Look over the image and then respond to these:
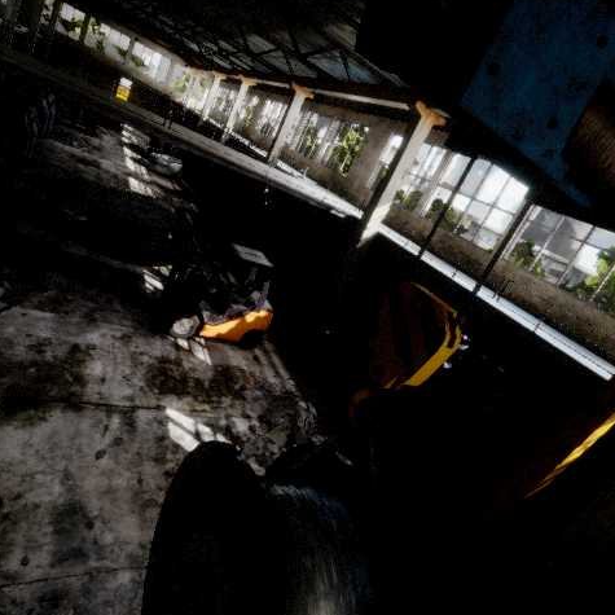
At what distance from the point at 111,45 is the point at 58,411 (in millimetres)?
70848

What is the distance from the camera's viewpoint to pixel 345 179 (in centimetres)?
1996

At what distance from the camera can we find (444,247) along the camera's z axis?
1379cm

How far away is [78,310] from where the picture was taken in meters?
9.45

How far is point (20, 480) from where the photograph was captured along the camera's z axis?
555 cm

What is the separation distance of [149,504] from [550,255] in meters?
60.7

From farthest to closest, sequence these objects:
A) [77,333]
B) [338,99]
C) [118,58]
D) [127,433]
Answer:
[118,58], [338,99], [77,333], [127,433]

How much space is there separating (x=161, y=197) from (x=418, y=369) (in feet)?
72.1

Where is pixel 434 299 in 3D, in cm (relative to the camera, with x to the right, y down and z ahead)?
(66, -5, 210)

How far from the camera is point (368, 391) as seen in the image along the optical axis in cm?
240

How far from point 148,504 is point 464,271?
10737mm

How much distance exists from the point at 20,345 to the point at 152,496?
12.8 ft

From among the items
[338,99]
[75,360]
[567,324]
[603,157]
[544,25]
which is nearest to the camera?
[544,25]

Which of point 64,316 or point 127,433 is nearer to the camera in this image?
point 127,433

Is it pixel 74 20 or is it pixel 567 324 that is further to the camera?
pixel 74 20

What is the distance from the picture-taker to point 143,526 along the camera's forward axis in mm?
5694

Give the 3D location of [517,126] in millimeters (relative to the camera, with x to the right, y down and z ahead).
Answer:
(767, -663, 1447)

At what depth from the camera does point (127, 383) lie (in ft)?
26.3

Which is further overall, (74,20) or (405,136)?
(74,20)

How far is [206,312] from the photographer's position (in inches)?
406

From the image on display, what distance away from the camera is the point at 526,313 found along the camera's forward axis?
416 inches

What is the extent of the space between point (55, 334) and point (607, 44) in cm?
930

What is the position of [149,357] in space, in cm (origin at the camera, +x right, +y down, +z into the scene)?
(-332, 104, 901)
